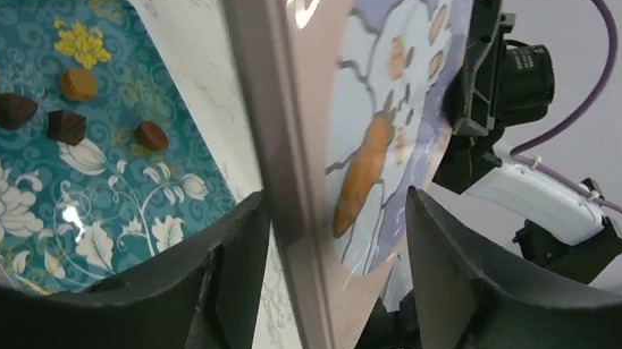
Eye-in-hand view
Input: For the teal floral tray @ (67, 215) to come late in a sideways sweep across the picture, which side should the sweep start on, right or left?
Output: right
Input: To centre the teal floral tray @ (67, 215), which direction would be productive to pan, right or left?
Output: left
